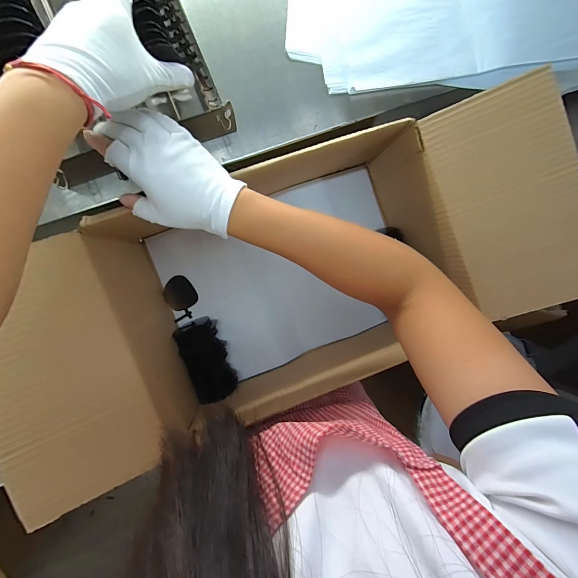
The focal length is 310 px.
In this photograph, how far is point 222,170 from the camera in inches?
12.40

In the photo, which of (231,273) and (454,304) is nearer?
(454,304)

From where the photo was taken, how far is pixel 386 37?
1.239 feet

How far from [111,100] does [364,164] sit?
0.393 metres

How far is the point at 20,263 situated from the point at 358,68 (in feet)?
1.367

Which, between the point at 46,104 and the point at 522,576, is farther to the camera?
the point at 46,104

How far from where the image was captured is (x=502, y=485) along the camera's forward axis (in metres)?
0.189

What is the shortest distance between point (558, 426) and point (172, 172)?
0.351 metres

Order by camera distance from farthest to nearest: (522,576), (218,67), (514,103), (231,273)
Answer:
1. (231,273)
2. (218,67)
3. (514,103)
4. (522,576)

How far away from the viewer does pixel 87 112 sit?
21.9 cm

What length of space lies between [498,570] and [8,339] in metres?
0.429

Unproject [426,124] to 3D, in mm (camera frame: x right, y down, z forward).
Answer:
(168, -202, 353)

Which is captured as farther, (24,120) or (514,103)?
(514,103)

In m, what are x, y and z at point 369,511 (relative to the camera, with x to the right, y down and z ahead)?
(0.052, 0.141, 0.203)

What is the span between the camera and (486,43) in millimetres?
387

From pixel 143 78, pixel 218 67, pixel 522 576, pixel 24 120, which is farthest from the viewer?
pixel 218 67

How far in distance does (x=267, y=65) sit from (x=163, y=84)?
0.167 m

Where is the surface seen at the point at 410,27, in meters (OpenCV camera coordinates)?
(0.163, -0.350, 0.378)

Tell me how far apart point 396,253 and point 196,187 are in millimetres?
202

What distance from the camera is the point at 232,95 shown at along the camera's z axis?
0.371 meters

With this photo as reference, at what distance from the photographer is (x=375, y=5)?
1.271ft

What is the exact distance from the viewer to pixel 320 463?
23.7 cm

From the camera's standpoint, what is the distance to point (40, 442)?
1.098ft
